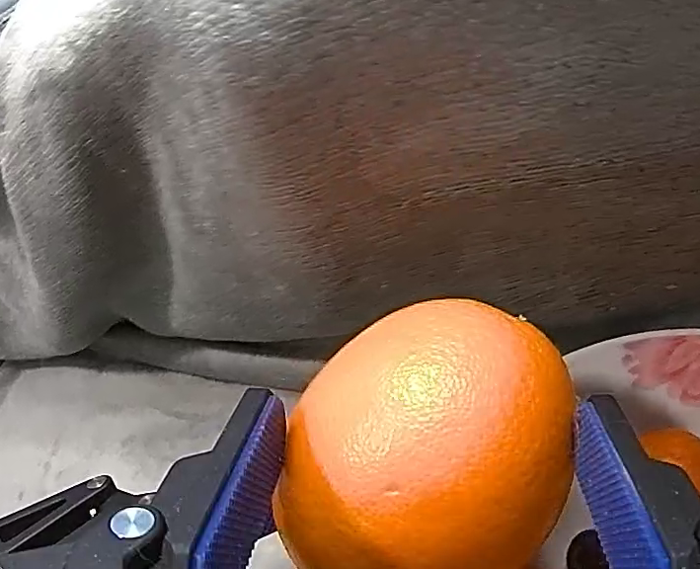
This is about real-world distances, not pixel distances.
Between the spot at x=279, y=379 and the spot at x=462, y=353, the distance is 19 cm.
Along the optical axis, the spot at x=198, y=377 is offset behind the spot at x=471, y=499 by 22 cm.
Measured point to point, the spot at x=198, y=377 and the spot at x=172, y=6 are 23 cm apart.
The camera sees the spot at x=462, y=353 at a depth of 11 cm.
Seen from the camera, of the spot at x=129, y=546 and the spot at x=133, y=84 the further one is the spot at x=133, y=84.
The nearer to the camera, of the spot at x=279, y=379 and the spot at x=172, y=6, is the spot at x=172, y=6.
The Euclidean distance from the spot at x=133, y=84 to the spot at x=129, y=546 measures 14 cm.
